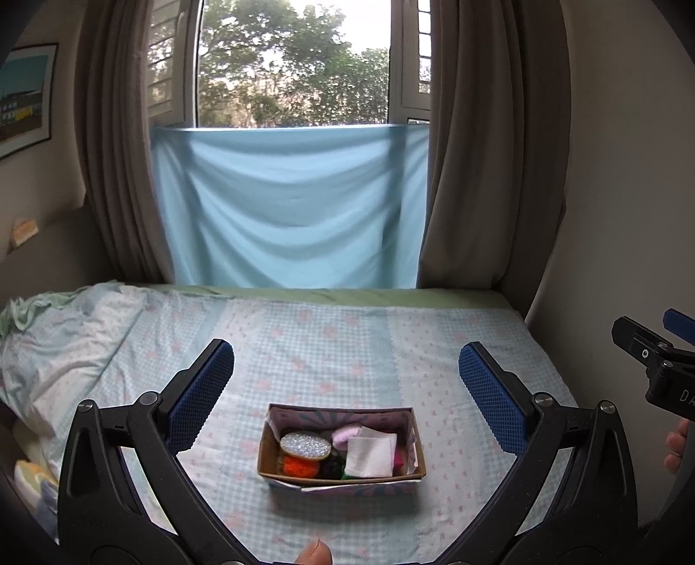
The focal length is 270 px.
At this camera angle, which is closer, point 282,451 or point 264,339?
point 282,451

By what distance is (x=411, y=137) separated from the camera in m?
0.963

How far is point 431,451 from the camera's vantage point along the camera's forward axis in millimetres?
493

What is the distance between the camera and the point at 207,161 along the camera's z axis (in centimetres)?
97.9

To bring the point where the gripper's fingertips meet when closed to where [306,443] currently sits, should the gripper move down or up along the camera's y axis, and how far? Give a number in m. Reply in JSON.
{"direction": "down", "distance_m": 0.334}

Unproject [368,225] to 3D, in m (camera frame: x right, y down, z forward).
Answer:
(0.088, -0.174, 1.146)

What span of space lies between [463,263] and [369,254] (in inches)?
16.79

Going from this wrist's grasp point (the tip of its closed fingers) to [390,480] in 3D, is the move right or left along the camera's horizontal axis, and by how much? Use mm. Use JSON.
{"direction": "right", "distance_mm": 78}

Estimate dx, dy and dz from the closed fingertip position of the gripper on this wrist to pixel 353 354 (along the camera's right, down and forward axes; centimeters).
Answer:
(1.6, 22.5, 63.2)

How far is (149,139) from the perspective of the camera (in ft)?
2.620

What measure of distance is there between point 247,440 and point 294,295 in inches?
22.66

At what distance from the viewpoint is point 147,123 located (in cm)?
75.2

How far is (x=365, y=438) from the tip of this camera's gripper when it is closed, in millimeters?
471

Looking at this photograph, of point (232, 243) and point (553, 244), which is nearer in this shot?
point (553, 244)

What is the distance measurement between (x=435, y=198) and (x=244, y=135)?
0.790 m

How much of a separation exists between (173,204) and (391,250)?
107.3cm

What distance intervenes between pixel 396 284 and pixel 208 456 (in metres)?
1.066

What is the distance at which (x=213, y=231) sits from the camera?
3.749ft

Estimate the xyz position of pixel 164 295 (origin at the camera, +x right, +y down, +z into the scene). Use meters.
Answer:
(-0.768, 0.122, 0.929)

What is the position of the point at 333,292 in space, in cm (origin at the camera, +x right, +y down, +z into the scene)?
(-5.5, 10.1, 102.1)

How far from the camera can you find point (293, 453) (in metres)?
0.426

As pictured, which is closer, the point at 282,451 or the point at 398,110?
the point at 282,451

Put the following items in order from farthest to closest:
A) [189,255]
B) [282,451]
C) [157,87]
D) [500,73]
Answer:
[189,255]
[157,87]
[500,73]
[282,451]

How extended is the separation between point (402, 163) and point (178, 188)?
1.008 metres

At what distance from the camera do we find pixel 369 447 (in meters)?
0.464

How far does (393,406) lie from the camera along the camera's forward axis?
0.611 m

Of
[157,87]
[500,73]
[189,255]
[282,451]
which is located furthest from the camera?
[189,255]
